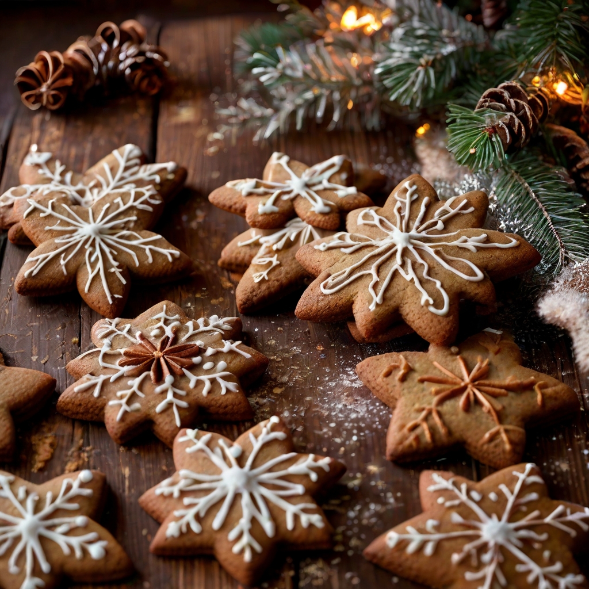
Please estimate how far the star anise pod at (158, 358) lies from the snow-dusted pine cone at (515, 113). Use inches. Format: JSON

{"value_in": 7.8}

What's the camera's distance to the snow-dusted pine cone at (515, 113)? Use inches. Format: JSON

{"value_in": 18.0}

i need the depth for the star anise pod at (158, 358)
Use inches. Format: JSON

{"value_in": 17.0}

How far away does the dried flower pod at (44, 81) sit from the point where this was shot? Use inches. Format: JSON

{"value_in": 21.8}

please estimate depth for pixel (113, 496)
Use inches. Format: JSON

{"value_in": 16.2}

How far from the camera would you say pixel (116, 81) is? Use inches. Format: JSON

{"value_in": 22.6}

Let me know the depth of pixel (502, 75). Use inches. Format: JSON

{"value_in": 19.9}

